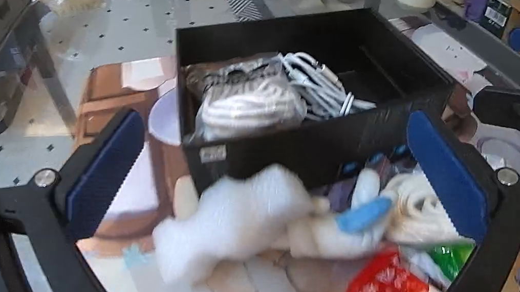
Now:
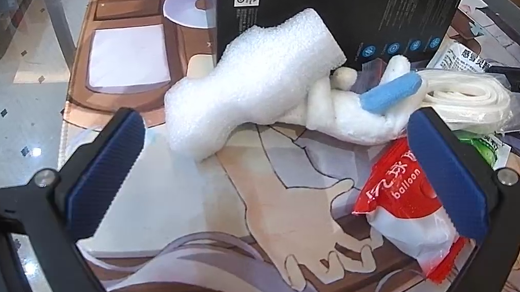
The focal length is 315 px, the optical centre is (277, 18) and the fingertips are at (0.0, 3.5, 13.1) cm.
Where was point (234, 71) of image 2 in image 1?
[211, 220]
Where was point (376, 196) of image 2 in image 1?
out of view
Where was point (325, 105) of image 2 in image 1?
[304, 233]
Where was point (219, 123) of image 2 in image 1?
[203, 261]
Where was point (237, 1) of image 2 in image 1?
[204, 158]
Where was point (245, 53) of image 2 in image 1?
[220, 204]
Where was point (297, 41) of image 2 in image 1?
[264, 202]
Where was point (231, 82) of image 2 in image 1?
[210, 229]
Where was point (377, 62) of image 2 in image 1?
[358, 176]
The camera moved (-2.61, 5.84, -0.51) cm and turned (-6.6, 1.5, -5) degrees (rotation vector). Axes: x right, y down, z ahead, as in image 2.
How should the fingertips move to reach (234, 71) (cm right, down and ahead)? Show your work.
Match in image 1: (211, 220)
Lens distortion: too large to triangulate
Depth by eye ≈ 14.1 cm
Right of the camera = (x - centre x) × depth / focal length = (234 - 277) × 14.1 / 315 = -1.9 cm
Down from the camera = (y - centre y) × depth / focal length = (71 - 18) × 14.1 / 315 = 2.4 cm
Offset = (right, down, depth) - fingertips = (-1.9, 2.4, 14.1) - (0.0, 3.5, 13.1) = (-1.9, -1.1, 1.0) cm
Is that point where the fingertips would close? maybe
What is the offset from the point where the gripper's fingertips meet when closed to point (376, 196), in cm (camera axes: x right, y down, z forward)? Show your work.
Match in image 1: out of view, so can't triangulate
Depth by eye ≈ 12.0 cm
Right of the camera ≈ 4.4 cm
Down from the camera ≈ 8.0 cm
Offset = (right, down, depth) - fingertips = (4.4, 8.0, 12.0) - (0.0, 3.5, 13.1) = (4.4, 4.5, -1.1) cm
Is that point where the fingertips would close? no
